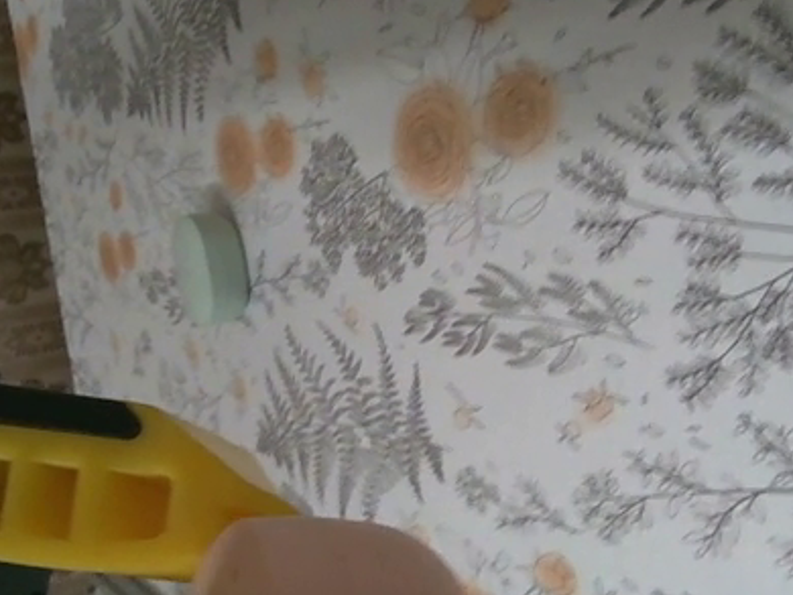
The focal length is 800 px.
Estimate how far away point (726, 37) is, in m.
0.197
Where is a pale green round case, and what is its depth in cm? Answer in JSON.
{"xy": [212, 265], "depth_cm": 40.6}
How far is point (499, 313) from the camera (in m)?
0.279
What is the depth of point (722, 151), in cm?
20.4
